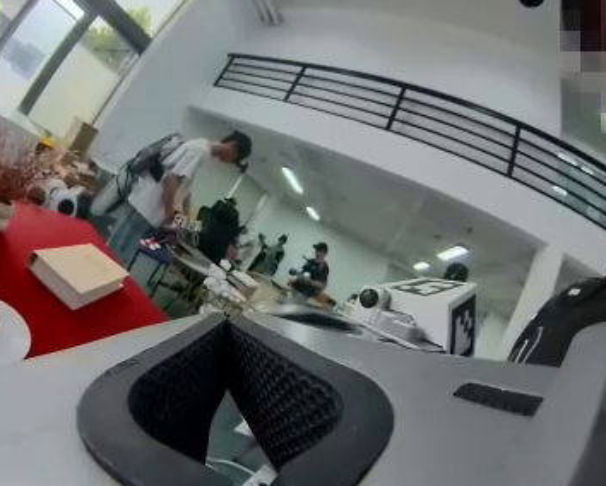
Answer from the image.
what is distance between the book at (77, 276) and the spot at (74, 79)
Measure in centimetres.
341
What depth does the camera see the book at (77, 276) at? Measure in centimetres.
42
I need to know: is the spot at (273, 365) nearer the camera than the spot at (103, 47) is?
yes
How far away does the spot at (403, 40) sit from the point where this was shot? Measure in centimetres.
304
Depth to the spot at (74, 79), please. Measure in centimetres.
193
